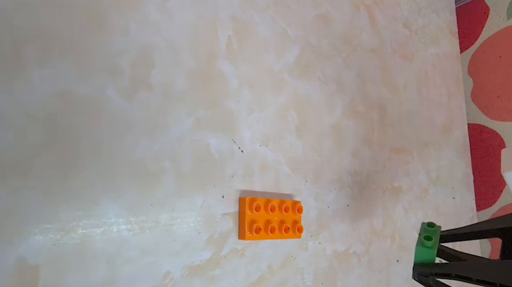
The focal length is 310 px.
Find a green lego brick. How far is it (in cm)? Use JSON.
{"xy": [429, 230], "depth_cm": 26.0}
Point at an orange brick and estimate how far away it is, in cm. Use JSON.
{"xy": [270, 218], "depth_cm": 25.7}
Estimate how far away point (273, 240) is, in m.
0.269
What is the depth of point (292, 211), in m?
0.272
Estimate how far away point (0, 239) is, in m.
0.153
